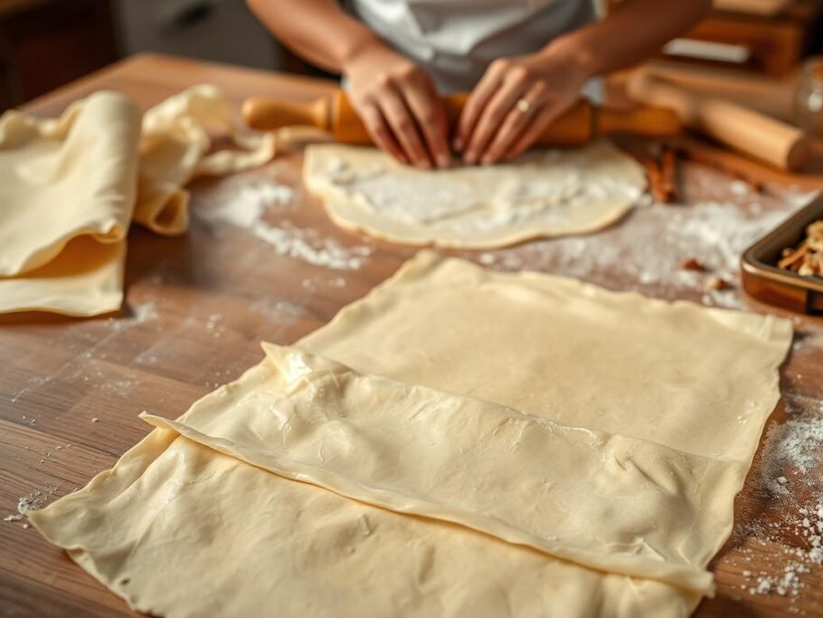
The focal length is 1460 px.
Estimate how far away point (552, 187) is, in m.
1.238
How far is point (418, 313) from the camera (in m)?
1.064
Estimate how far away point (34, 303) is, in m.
1.066
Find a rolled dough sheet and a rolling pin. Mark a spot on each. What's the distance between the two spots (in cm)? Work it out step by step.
Rolled dough sheet: pixel (474, 466), depth ≈ 91.5 cm
Rolling pin: pixel (557, 130), depth ≈ 129.4 cm
Gap across the image ≈ 26.6 cm
Depth gap = 129.4 - 91.5 = 37.9 cm
Straight-line distance = √(gap across the image² + depth gap²) = √(26.6² + 37.9²) = 46.3 cm
